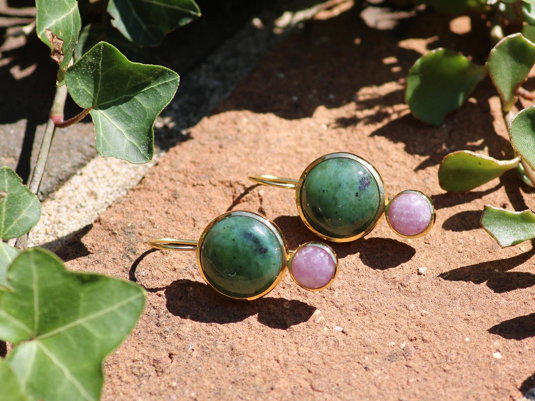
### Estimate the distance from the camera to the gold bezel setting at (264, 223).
Roughly 6.1 in.

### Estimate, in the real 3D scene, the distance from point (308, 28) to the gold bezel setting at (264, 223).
It's about 2.5 in.

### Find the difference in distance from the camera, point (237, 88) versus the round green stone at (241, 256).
Point (237, 88) is 1.4 in farther back.

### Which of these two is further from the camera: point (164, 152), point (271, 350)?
Point (164, 152) lies farther out.

